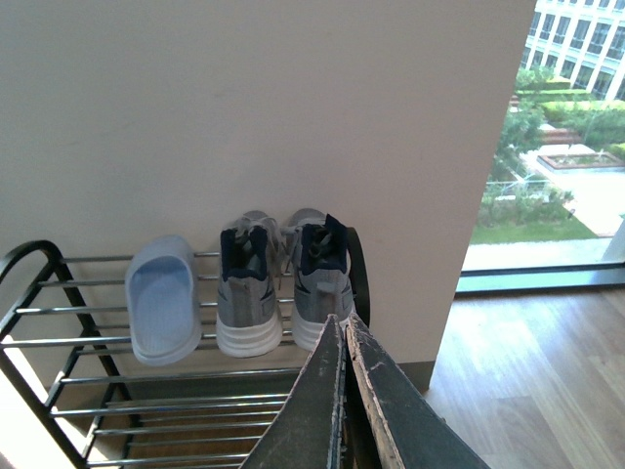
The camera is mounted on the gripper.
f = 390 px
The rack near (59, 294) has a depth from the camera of 0.635 m.
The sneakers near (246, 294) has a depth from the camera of 0.427 m.
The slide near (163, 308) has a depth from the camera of 0.505 m.
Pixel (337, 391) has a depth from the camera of 0.071 m.
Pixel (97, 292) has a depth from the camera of 0.663 m.
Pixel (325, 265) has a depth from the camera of 0.425 m.
